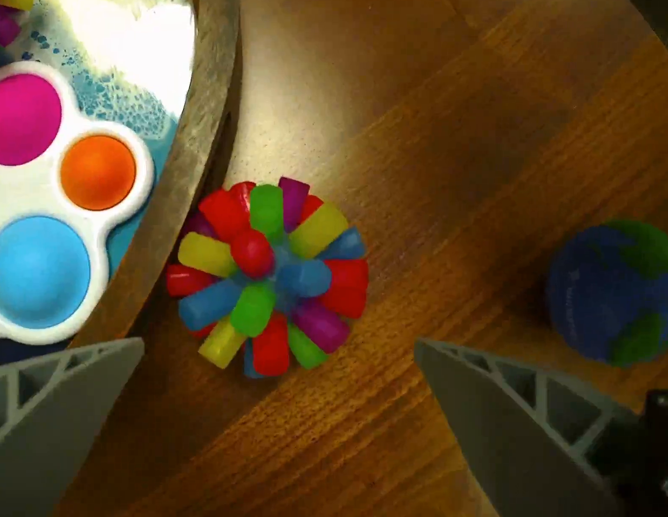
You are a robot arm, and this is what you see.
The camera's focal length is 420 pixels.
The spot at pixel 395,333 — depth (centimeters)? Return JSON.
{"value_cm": 20.3}

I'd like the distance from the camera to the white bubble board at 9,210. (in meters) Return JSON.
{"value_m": 0.152}

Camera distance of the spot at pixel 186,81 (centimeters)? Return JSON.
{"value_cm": 17.5}

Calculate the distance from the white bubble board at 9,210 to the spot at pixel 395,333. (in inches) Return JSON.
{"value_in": 7.2}

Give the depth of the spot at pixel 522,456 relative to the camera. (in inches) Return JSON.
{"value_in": 3.0}

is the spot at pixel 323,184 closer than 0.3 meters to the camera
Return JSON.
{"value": true}

